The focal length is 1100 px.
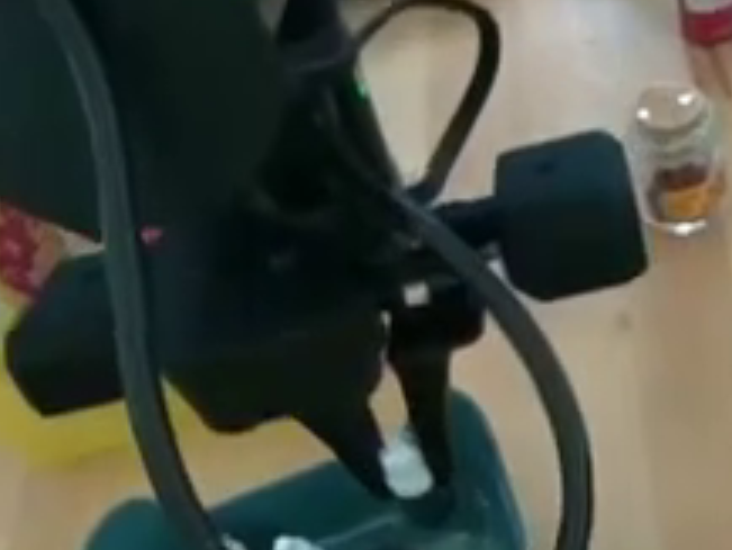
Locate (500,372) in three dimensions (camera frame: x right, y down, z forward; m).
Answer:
(0.059, 0.042, 0.471)

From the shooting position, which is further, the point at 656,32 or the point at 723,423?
the point at 656,32

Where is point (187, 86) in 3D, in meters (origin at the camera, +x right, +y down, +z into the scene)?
(-0.032, -0.034, 0.216)

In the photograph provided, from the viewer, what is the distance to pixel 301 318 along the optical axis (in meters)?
0.259

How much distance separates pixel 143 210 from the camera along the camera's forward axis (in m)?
0.229

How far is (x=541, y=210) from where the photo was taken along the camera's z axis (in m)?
0.298

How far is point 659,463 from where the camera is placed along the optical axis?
41.2cm

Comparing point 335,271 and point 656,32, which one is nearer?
point 335,271

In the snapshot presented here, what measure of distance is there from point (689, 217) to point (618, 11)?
17.4 cm

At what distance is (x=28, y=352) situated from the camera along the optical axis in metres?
0.330

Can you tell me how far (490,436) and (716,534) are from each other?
3.72 inches

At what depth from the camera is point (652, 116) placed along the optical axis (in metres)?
0.458

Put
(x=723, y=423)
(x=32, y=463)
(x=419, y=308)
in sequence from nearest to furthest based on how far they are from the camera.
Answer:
(x=419, y=308) < (x=723, y=423) < (x=32, y=463)

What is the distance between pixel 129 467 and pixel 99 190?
310 millimetres

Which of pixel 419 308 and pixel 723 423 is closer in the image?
pixel 419 308

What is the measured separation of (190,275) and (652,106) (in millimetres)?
259

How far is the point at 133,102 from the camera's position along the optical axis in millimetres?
219

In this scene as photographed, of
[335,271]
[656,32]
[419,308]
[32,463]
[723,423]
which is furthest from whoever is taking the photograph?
[656,32]

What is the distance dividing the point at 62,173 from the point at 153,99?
25 mm

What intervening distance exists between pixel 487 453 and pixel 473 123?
23.6 cm

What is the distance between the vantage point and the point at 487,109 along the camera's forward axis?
0.590 m

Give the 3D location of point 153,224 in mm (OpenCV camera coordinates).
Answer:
(-41, -9, 232)

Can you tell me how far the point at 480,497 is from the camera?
41.4cm
